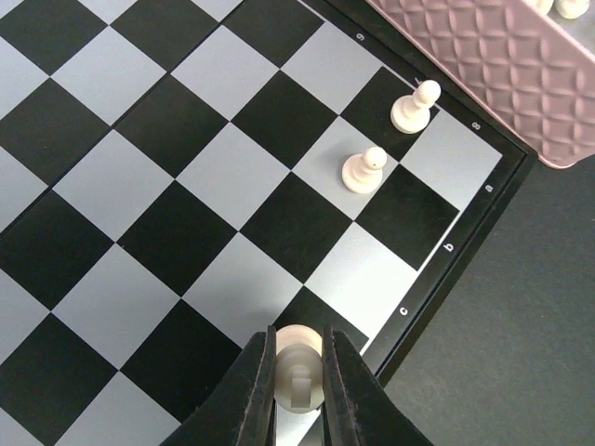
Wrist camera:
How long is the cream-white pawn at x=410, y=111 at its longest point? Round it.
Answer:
2 cm
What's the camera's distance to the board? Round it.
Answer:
14 cm
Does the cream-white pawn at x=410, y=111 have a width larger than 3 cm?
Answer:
no
